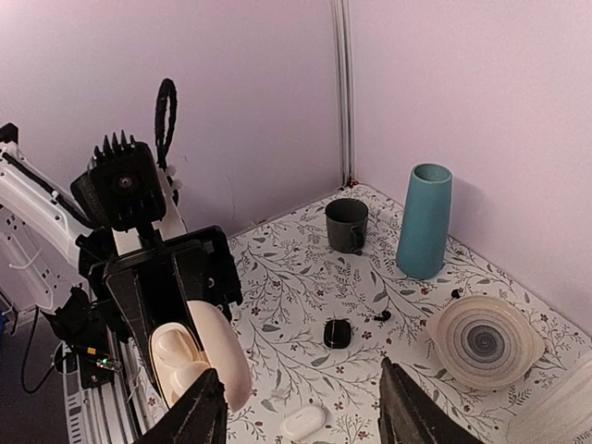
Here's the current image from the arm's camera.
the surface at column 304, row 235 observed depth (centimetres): 73.4
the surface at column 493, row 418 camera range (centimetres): 33.9
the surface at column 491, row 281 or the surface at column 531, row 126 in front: surface at column 531, row 126
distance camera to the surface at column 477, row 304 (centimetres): 49.8
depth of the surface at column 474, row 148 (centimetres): 53.8
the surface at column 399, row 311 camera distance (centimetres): 53.2
